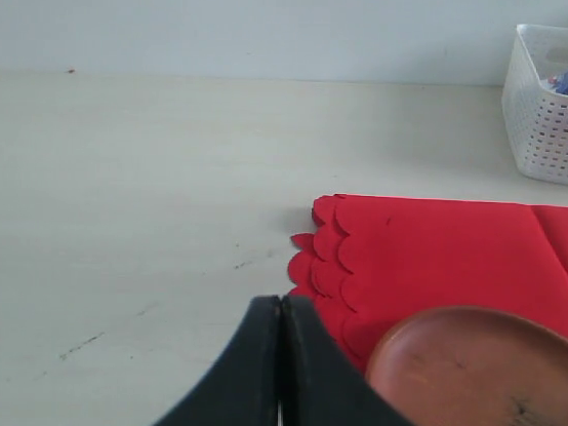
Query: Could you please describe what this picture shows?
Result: A dark gripper points over a pale tabletop holding a red cloth with a scalloped edge, a brown plate and a white perforated basket.
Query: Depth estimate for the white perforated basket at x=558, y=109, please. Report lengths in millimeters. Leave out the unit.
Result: 434
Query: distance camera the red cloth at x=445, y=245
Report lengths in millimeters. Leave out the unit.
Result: 389
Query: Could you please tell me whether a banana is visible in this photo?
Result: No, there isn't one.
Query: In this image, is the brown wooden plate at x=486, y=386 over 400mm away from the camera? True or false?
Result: false
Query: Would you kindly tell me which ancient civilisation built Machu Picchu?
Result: The Inca
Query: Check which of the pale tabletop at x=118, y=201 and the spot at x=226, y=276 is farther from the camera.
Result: pale tabletop at x=118, y=201
